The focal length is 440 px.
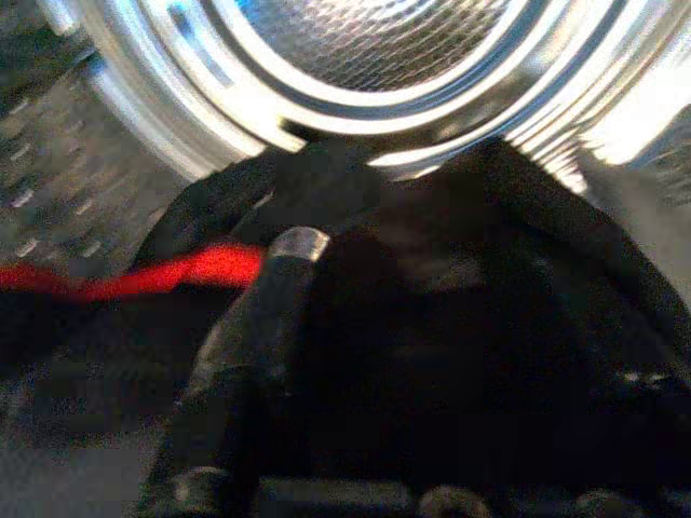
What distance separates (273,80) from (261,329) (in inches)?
18.76

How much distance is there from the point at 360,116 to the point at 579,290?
1.504 feet

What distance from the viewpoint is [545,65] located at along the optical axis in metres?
0.428

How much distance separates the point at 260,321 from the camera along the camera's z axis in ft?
0.210

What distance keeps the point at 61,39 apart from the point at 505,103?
42.9 centimetres

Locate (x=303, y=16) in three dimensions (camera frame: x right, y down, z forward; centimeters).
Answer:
(-4.1, -24.8, 45.3)

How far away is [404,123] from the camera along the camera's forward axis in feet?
1.597

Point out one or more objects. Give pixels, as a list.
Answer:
- red strip (162, 270)

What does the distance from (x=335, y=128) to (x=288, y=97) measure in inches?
2.51

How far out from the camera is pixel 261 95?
1.612 ft

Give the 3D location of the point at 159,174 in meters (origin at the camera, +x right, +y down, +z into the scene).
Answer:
(-0.192, -0.081, 0.451)

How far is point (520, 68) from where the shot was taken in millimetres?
439

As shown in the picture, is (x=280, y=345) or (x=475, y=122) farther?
(x=475, y=122)

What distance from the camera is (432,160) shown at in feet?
1.567

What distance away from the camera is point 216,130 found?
1.590 ft

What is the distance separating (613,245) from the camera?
74 mm

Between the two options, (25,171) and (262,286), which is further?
(25,171)
